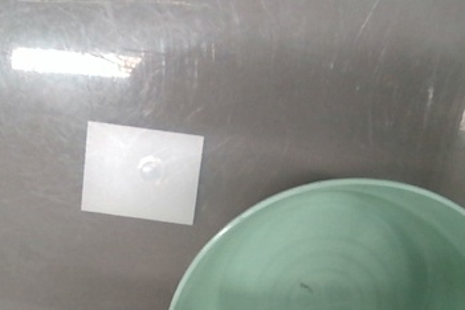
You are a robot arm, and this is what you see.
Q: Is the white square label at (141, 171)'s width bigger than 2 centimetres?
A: Yep
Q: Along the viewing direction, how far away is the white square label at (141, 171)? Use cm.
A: 20.0 centimetres
